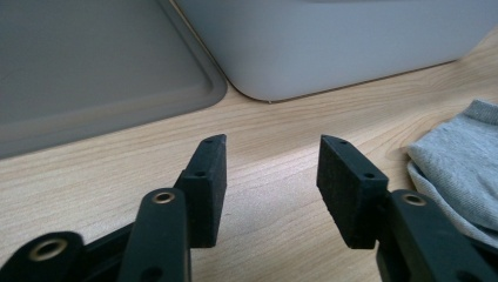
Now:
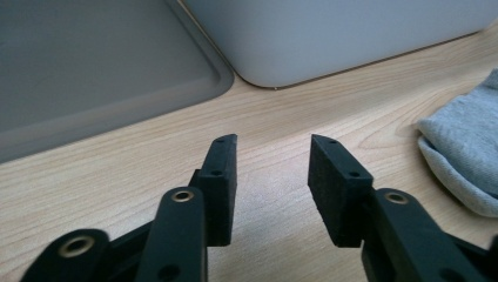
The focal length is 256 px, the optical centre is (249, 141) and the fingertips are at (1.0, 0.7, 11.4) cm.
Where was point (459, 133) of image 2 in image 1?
[447, 162]
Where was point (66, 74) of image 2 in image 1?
[40, 69]
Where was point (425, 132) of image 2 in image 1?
[415, 158]
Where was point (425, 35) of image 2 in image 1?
[412, 60]
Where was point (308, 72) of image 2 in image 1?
[302, 87]
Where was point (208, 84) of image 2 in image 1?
[200, 92]
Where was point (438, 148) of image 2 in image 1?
[427, 176]
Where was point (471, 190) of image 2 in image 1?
[459, 222]
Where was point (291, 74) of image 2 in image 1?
[286, 87]
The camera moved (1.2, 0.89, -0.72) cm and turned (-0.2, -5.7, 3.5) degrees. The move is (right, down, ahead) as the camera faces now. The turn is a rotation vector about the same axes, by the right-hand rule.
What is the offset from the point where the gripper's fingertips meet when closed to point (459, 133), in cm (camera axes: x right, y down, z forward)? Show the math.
In image 1: (447, 162)
Lens distortion: small
With the camera's turn undone = (447, 162) rotated by (0.2, 5.7, -3.5) degrees = (492, 149)
Disparity in x = 492 − 459 = 33 px
Pixels from centre = 492 − 249 = 243 px
Depth = (focal length × move right − pixels from centre × move ahead) ÷ disparity = (256 × 1.2 − 243 × (-0.72)) ÷ 33 = (307.2 − (-174.96)) ÷ 33 = 482.16 ÷ 33 = 14.6 cm
Right of the camera = (x − centre x) × depth ÷ focal length = (459 − 249) × 14.6 ÷ 256 = 12.0 cm
Down from the camera = (y − centre y) × depth ÷ focal length = (133 − 141) × 14.6 ÷ 256 = -0.5 cm
Offset = (right, down, depth) − fingertips = (12.0, -0.5, 14.6) − (1.0, 0.7, 11.4) = (11.0, -1.2, 3.2) cm
Between the fingers? no
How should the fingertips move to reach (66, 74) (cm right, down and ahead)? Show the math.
In image 1: (40, 69)
Lens distortion: small
With the camera's turn undone = (40, 69) rotated by (0.2, 5.7, -3.5) degrees = (76, 84)
Disparity in x = 76 − 66 = 10 px
Pixels from centre = 76 − 249 = -173 px
Depth = (focal length × move right − pixels from centre × move ahead) ÷ disparity = (256 × 1.2 − (-173) × (-0.72)) ÷ 10 = (307.2 − 124.56) ÷ 10 = 182.64 ÷ 10 = 18.3 cm
Right of the camera ≈ -13.3 cm
Down from the camera ≈ -4.8 cm
Offset = (right, down, depth) − fingertips = (-13.3, -4.8, 18.3) − (1.0, 0.7, 11.4) = (-14.3, -5.5, 6.9) cm
Between the fingers? no
